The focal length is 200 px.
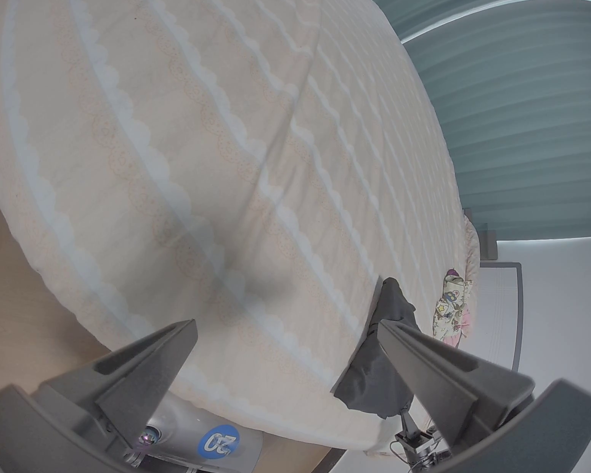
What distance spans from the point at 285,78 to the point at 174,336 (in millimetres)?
252

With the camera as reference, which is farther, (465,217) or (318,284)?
(465,217)

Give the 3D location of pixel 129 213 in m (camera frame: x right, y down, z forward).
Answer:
(-0.107, -0.014, 0.102)

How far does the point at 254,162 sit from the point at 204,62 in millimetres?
108

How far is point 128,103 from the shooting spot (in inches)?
3.74

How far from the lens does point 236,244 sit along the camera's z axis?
151 millimetres

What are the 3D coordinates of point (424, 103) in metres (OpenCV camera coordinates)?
(0.598, -0.595, 0.697)

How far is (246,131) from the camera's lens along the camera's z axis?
0.519ft

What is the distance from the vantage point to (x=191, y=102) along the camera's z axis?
126mm

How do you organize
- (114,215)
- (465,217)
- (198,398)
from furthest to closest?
(465,217)
(198,398)
(114,215)

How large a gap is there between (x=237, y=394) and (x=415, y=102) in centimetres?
89.9

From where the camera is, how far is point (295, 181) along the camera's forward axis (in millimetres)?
191

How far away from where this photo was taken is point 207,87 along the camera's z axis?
13.3 centimetres

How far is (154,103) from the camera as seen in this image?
0.107 m

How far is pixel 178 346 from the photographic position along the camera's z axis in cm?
7.4

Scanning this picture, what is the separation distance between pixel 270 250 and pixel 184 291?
0.252 feet

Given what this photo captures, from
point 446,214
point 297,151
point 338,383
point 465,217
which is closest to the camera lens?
point 297,151

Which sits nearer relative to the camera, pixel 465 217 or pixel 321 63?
pixel 321 63

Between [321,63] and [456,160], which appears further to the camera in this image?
[456,160]

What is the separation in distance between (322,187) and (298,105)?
0.321ft

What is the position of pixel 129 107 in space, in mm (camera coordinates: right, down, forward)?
(-118, -91, 96)

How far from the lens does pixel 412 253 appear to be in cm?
39.7

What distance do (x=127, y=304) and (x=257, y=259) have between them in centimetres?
10.2
